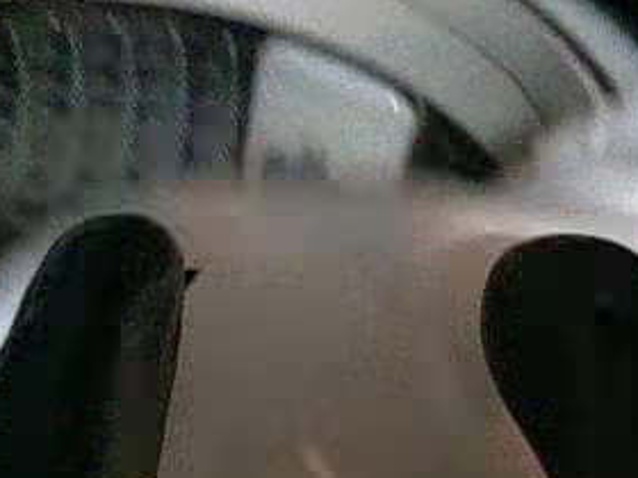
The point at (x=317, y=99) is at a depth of 55.6 centimetres.
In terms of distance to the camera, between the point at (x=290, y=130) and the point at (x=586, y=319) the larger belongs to the point at (x=290, y=130).
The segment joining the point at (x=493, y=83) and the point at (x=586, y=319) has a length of 41.7 centimetres.
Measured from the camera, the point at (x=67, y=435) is 6.4 centimetres away.
